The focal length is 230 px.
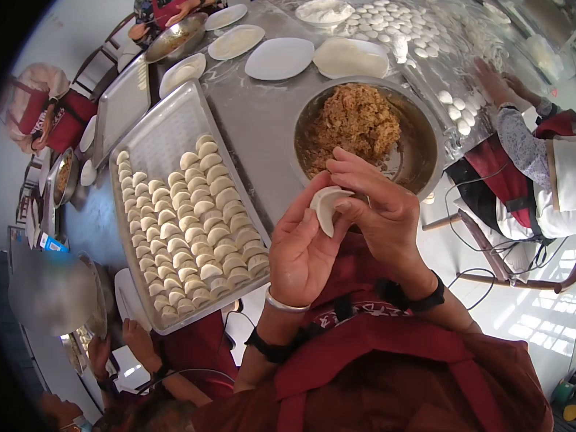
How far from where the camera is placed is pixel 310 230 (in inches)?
9.04

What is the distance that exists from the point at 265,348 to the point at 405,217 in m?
0.246

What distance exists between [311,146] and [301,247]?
0.275 metres

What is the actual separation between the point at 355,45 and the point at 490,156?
0.497 metres

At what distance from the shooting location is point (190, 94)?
54.3 centimetres

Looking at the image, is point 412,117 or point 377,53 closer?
point 412,117

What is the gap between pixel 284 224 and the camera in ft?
0.829

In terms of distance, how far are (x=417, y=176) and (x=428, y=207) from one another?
2.338ft

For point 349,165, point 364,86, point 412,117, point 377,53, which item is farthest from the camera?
point 377,53

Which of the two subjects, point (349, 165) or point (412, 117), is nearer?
point (349, 165)

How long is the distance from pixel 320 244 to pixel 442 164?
0.273m

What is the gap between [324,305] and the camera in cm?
40.6

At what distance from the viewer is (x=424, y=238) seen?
0.950 metres

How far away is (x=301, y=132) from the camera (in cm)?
40.6

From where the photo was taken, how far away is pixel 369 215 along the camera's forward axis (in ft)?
0.705

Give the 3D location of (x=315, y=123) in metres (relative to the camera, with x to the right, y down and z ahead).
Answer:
(0.052, -0.190, 0.430)

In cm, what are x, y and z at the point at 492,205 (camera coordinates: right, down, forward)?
(55.1, -2.9, 42.5)

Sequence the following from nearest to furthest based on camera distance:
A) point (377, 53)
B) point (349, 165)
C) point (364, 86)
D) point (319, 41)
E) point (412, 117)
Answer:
point (349, 165) → point (364, 86) → point (412, 117) → point (377, 53) → point (319, 41)

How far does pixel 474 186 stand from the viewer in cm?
46.4

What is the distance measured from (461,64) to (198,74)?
814mm

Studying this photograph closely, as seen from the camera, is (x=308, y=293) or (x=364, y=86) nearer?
(x=308, y=293)

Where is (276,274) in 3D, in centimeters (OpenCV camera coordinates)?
(-1.3, 6.2, 23.3)

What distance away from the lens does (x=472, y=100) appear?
397 mm
